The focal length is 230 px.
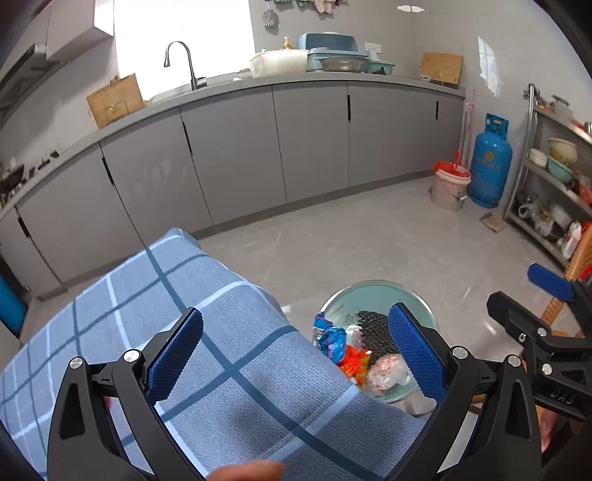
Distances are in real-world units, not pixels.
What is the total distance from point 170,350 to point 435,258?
3.770 ft

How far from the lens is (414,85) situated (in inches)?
40.76

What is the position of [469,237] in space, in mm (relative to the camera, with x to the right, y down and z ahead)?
(1011, -31, 1024)

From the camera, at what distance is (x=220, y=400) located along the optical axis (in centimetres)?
18.7

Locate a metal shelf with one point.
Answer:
(558, 185)

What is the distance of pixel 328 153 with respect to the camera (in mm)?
1180

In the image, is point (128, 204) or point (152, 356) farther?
point (128, 204)

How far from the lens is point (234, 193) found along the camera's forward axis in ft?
3.705

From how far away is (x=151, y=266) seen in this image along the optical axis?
0.353 m

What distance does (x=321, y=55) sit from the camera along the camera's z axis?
0.958 meters

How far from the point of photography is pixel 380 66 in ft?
3.526

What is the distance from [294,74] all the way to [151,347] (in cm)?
112.8

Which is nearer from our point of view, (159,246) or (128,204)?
(159,246)

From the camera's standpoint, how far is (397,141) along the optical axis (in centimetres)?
127.8

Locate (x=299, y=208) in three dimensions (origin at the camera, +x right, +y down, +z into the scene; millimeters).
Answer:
(38, -206, 1348)

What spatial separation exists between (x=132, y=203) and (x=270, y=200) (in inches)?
29.47

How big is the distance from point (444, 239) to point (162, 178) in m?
1.474

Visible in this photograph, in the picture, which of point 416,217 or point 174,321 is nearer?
point 174,321
